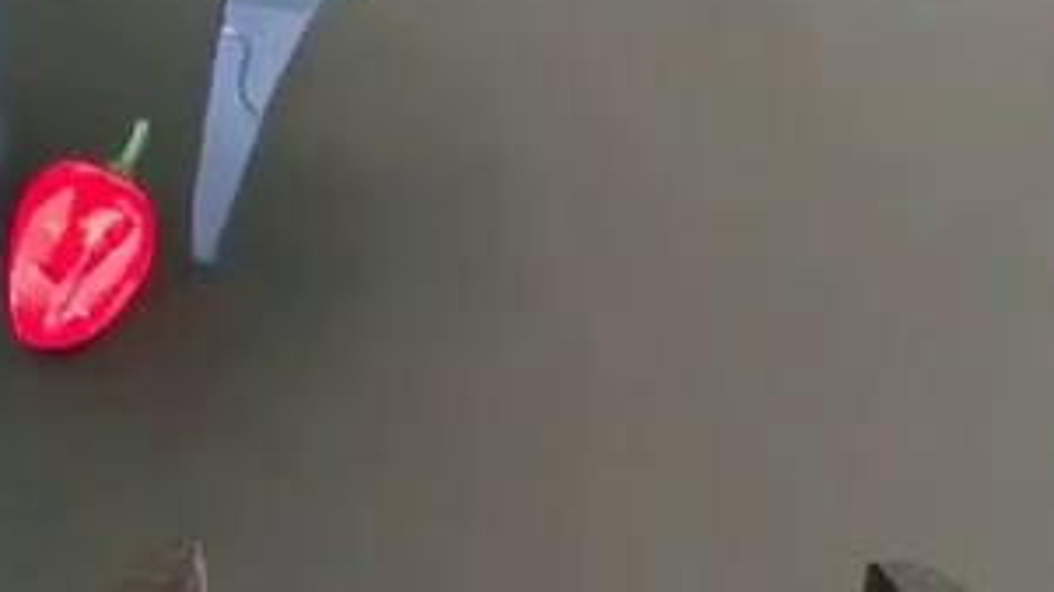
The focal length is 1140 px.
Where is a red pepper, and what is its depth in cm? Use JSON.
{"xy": [85, 225], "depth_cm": 23.5}
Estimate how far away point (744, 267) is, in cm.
27.6
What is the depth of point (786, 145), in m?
0.29
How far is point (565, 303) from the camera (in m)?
0.27
